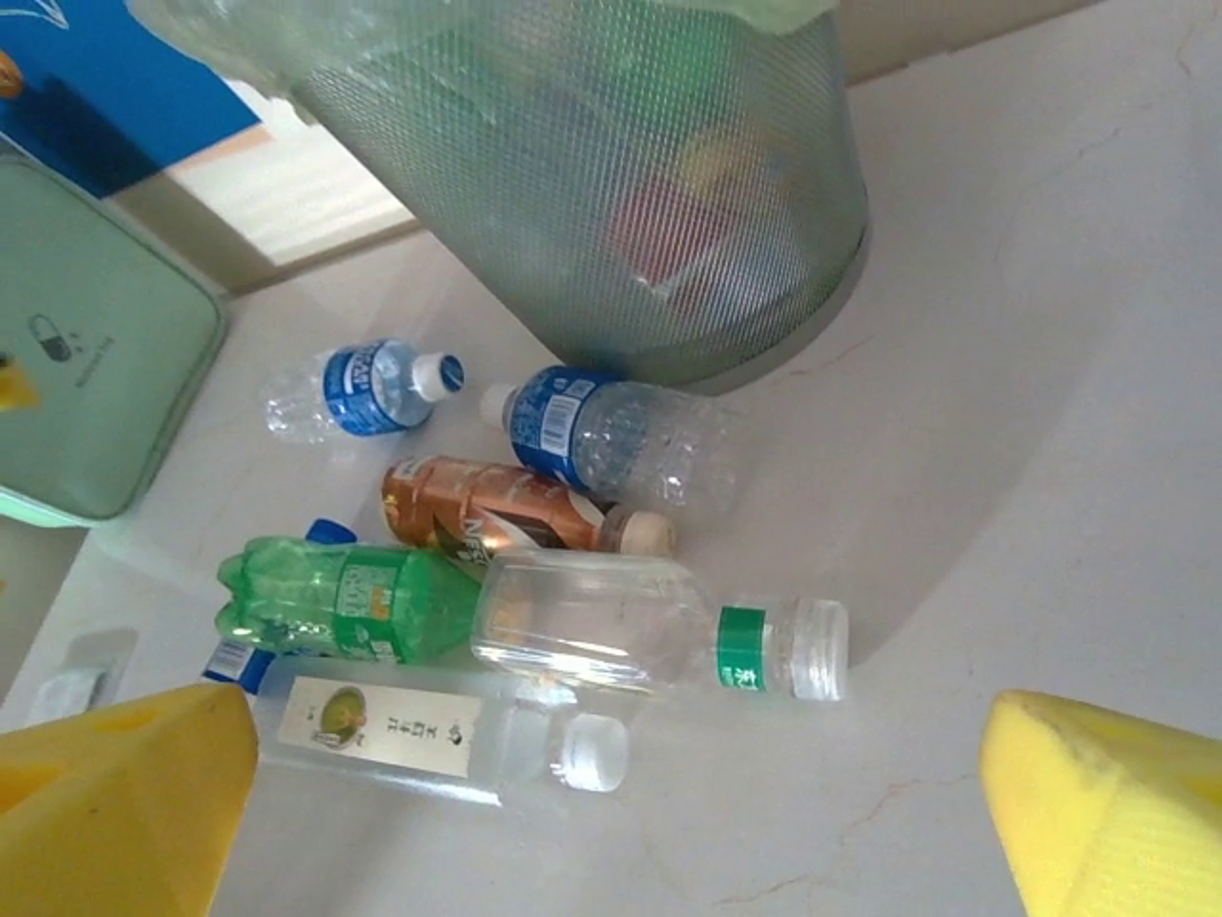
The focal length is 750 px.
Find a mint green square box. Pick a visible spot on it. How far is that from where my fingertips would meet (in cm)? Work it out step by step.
Where the fingertips would meet: pixel (618, 727), depth ≈ 9.4 cm
Mint green square box: pixel (111, 333), depth ≈ 64.7 cm
Ahead = object depth − fingertip depth = 64.7 − 9.4 = 55.3 cm
Right of the fingertips ≈ -43.3 cm
Down from the fingertips ≈ -14.3 cm
Total distance = √(ahead² + right² + down²) = √(55.3² + (-43.3)² + (-14.3)²) = 71.7 cm
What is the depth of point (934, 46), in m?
0.49
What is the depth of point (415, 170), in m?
0.30
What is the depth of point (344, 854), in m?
0.39
